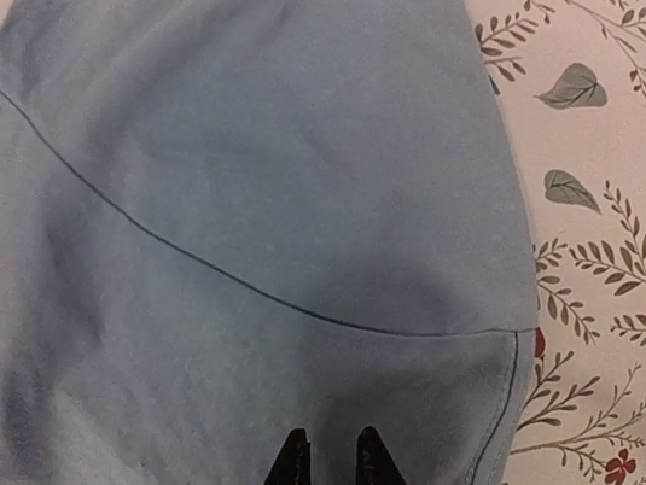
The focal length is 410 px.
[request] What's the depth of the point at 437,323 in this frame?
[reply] about 4.1 in
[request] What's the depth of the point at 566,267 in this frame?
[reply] about 4.3 in
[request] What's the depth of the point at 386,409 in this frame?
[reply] about 4.0 in
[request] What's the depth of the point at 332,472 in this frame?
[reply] about 2.9 in
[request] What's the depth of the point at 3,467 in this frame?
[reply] about 3.8 in
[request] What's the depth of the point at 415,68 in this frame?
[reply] about 4.5 in
